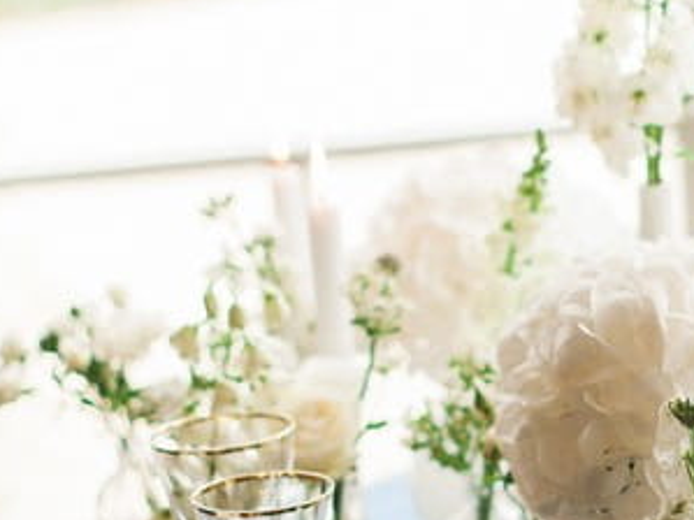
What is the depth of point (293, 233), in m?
1.798
